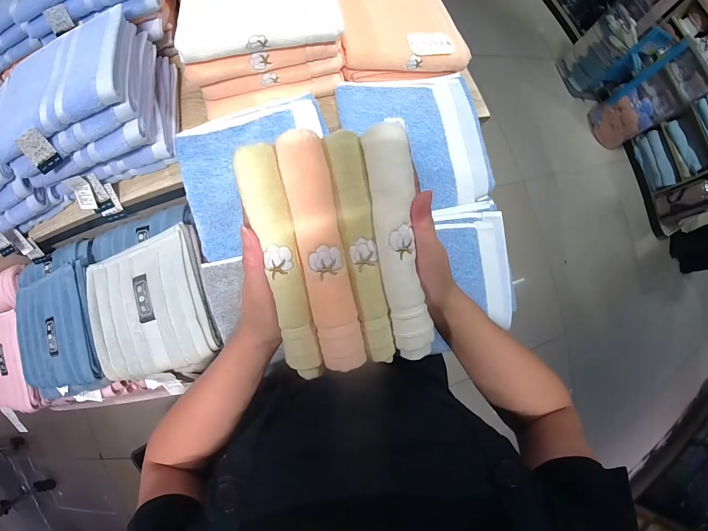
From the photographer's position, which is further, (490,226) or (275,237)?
(490,226)

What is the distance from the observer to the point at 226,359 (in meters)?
0.287

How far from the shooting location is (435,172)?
40.3 cm

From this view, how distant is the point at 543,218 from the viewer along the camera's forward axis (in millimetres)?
1609

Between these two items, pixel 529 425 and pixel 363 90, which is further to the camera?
pixel 363 90

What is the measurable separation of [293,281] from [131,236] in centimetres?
34.0

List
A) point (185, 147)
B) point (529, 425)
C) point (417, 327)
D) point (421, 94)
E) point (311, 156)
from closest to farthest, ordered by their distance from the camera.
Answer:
point (311, 156) < point (417, 327) < point (529, 425) < point (185, 147) < point (421, 94)

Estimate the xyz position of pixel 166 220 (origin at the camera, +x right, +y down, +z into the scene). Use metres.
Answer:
(-0.264, -0.062, 0.431)

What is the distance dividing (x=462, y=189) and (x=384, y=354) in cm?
25.1

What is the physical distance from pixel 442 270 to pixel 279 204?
136 millimetres

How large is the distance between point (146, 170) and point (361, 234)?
12.21 inches

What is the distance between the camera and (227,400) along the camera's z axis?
0.926ft

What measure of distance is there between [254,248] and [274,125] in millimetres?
203

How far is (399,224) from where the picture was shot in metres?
0.247

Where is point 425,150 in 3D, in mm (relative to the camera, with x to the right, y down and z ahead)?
(89, -140, 400)

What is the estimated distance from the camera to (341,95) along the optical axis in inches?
15.47

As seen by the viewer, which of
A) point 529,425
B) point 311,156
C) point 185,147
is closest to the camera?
point 311,156

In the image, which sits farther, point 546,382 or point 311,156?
point 546,382

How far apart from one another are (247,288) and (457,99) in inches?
14.40

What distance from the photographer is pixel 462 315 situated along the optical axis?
292mm

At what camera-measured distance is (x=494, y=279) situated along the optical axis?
42.1 cm

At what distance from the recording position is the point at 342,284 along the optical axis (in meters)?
0.248

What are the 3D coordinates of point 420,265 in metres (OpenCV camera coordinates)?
(0.051, 0.000, 0.261)
